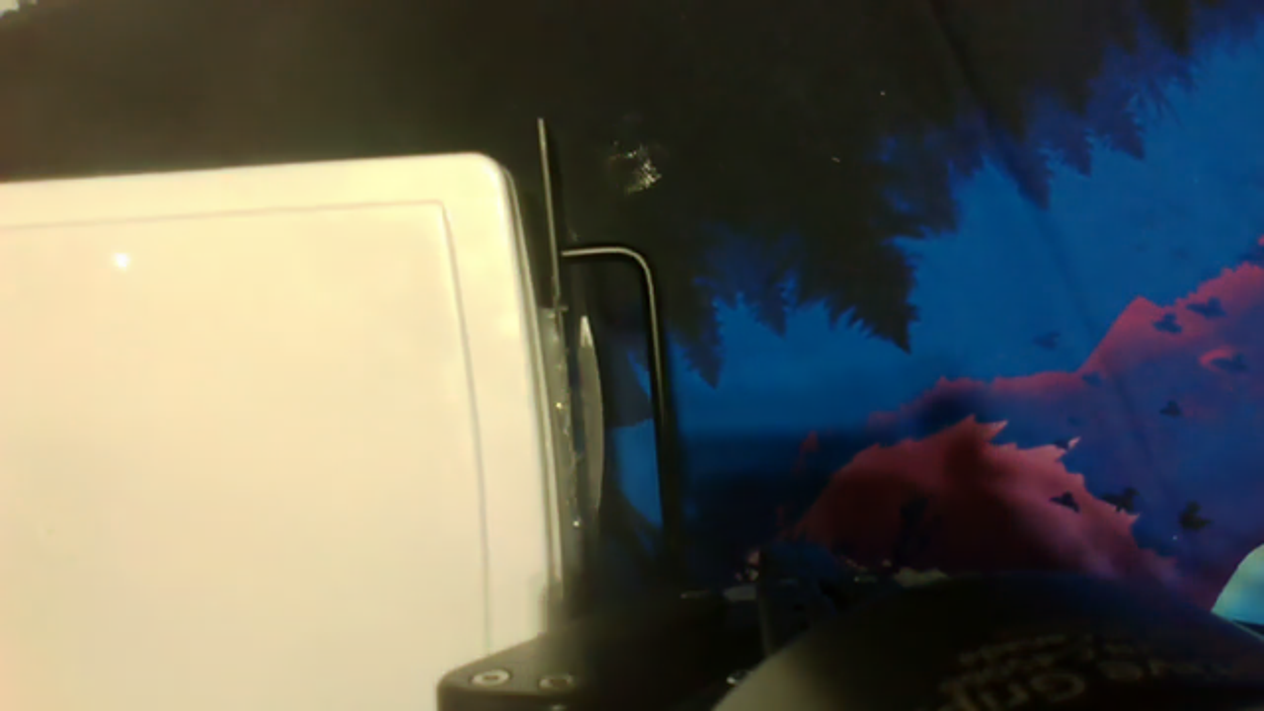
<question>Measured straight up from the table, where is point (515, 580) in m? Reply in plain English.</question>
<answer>Its height is 0.198 meters.</answer>
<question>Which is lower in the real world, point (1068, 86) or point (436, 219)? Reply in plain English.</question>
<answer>It's point (1068, 86).</answer>
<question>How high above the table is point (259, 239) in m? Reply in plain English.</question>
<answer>It's 0.199 meters up.</answer>
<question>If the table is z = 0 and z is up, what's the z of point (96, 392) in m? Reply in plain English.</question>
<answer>It's 0.200 meters up.</answer>
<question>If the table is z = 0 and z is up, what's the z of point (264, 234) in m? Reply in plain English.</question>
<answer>Its height is 0.199 meters.</answer>
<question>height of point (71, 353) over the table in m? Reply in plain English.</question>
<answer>It's 0.200 meters up.</answer>
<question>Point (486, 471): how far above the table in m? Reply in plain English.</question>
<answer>Its height is 0.198 meters.</answer>
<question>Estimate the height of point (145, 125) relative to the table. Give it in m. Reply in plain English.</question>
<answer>Its height is 0.000 meters.</answer>
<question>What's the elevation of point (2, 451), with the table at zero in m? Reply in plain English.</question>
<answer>Its height is 0.201 meters.</answer>
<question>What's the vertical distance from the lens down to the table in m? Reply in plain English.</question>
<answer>The camera is at 0.415 meters.</answer>
